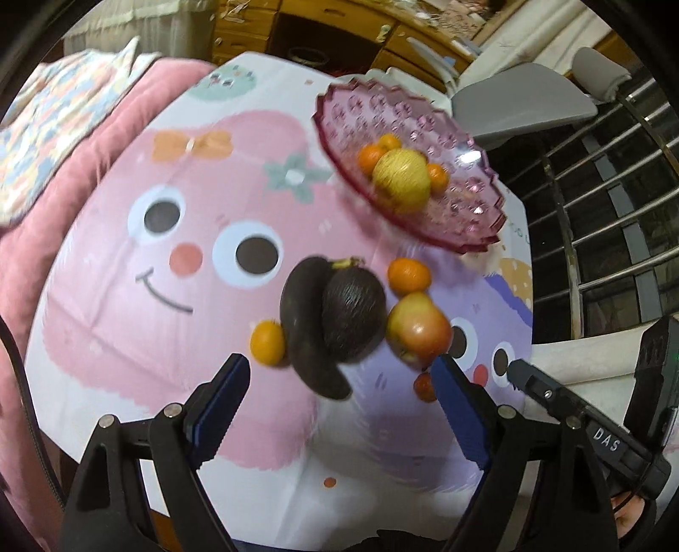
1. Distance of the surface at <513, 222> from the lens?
42.1 cm.
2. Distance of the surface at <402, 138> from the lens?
34.1 cm.
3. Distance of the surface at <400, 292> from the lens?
25.7 cm.
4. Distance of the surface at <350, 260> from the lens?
26.8 cm.
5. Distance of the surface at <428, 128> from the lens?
33.6 cm.
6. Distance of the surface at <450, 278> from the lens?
31.6 cm.
